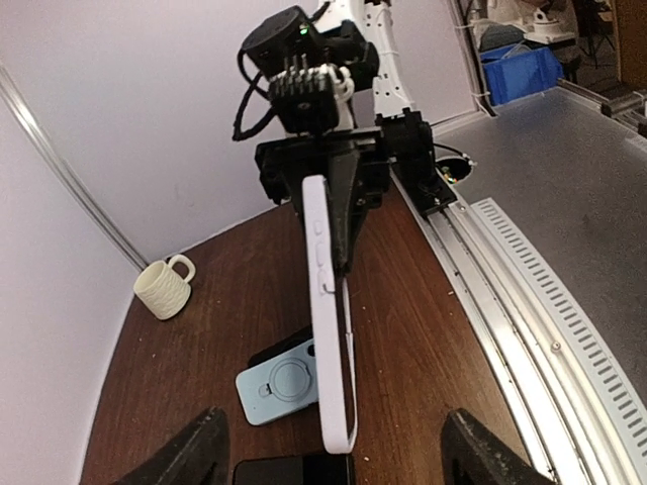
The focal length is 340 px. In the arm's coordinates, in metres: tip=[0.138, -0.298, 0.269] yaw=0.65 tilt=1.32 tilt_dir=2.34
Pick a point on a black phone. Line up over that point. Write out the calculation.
Black phone: pixel (321, 469)
Spot straight below the gripper: below the image
Gap right in the image ≈ -0.127 m
Gap up in the image ≈ 0.053 m
Image right, in the arm's axes = (cos(yaw), sin(yaw)) = (cos(0.65), sin(0.65)) = (0.796, 0.605)
Image up, in the arm's axes = (-sin(yaw), cos(yaw)) = (-0.605, 0.796)
Move = gap right × image right + gap up × image up = -0.127 × (0.796, 0.605) + 0.053 × (-0.605, 0.796) = (-0.133, -0.035) m
New position = tip + move = (0.138, -0.298) + (-0.133, -0.035) = (0.005, -0.333) m
Length of the move = √((-0.133)² + (-0.035)²) = 0.138 m
Lined up before the move (within 0.02 m)? 0.138 ≥ 0.02, so no
